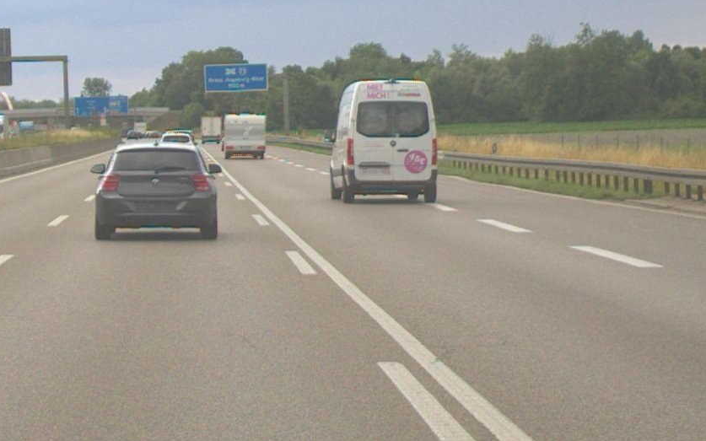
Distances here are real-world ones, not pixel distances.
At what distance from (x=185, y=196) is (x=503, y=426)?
24571mm

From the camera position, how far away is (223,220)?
130 feet

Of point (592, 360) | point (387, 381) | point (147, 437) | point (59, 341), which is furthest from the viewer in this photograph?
point (59, 341)

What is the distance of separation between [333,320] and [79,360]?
4.74 metres

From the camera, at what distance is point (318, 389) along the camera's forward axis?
1747 cm

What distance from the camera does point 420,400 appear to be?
16.7 meters

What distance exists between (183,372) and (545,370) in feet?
7.79

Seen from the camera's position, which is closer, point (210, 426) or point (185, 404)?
point (210, 426)

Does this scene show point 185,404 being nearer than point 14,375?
Yes

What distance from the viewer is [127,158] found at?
39.7 metres

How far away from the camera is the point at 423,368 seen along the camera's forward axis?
18.9 metres

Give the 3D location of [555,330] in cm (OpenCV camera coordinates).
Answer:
(158, 86, 2262)

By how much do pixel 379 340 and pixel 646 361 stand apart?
2.54 meters

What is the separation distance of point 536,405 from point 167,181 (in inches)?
922

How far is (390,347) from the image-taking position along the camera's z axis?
68.1 feet

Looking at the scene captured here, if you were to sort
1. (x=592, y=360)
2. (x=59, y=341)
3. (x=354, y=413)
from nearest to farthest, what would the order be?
(x=354, y=413)
(x=592, y=360)
(x=59, y=341)

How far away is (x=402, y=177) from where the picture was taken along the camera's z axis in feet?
199

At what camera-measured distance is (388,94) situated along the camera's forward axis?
60.8 metres

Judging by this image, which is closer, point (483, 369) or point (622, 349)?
point (483, 369)

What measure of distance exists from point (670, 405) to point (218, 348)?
484 cm

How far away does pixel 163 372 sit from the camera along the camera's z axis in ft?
61.0

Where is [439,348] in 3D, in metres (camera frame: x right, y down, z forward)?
(0.61, 0.90, 20.47)

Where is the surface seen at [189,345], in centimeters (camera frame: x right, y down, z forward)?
(-118, 90, 2082)
